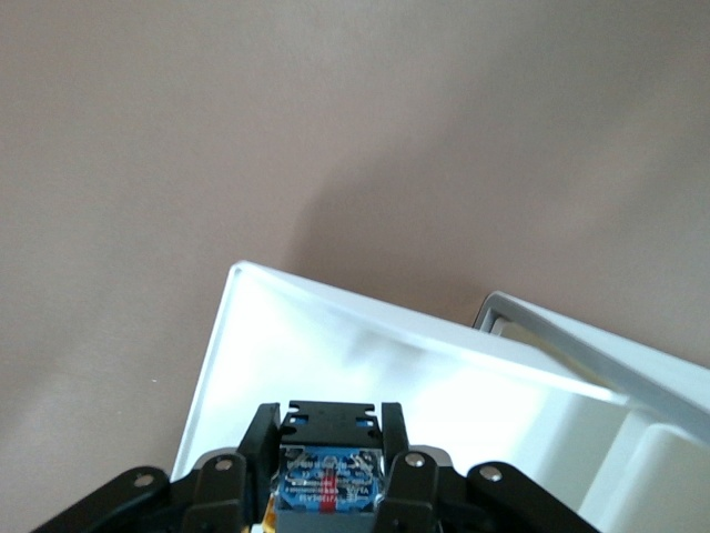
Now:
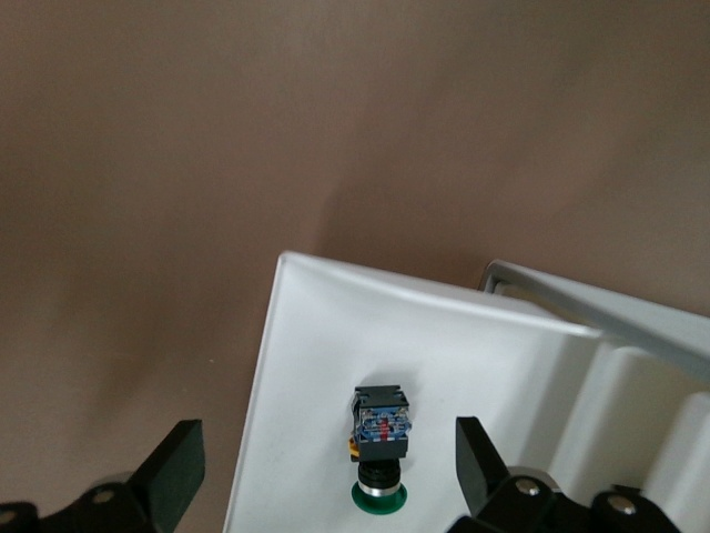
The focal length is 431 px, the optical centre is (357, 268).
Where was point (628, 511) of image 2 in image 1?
on the gripper
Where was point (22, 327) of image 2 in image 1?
out of view
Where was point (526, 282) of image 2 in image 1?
[532, 322]
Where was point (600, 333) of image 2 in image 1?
[627, 400]
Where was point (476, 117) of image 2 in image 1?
[488, 124]
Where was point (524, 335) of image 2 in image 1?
[525, 387]
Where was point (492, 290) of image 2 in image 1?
[489, 327]
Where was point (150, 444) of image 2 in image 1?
[67, 475]
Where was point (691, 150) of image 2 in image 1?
out of view
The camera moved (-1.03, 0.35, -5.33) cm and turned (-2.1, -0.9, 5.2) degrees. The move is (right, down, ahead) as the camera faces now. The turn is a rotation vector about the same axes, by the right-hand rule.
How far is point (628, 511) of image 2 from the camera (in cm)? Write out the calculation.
Same point in image 1: it moves with the camera, so can't triangulate
Depth ≈ 9.2 cm
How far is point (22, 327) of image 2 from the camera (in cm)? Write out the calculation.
Same point in image 1: out of view, so can't triangulate
Depth ≈ 33.2 cm
